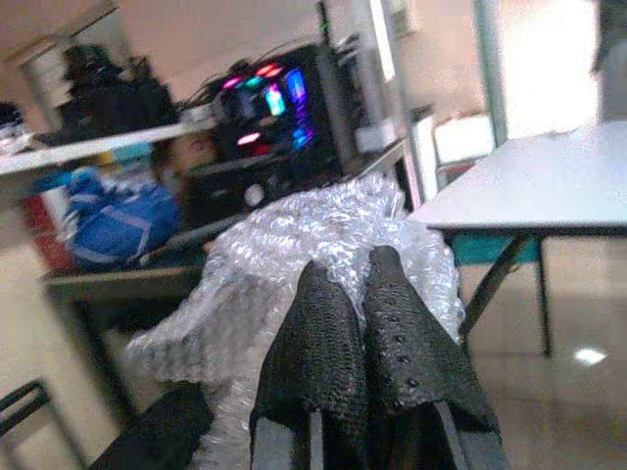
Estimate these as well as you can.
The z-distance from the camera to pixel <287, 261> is 108 mm.
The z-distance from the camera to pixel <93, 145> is 999 mm.
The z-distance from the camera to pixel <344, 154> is 1152 mm.
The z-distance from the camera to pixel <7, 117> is 1186 mm.
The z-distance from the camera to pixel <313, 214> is 120 mm.
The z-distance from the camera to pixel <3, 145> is 1127 mm.
